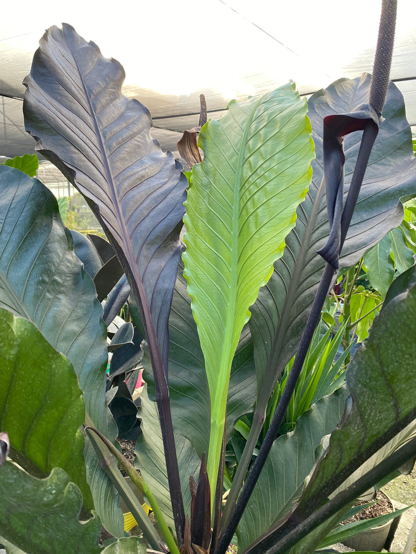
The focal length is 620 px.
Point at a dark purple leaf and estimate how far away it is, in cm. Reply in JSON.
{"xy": [116, 187], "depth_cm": 97.2}
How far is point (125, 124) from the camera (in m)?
1.006
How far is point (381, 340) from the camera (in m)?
0.626
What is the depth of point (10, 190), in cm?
91.6
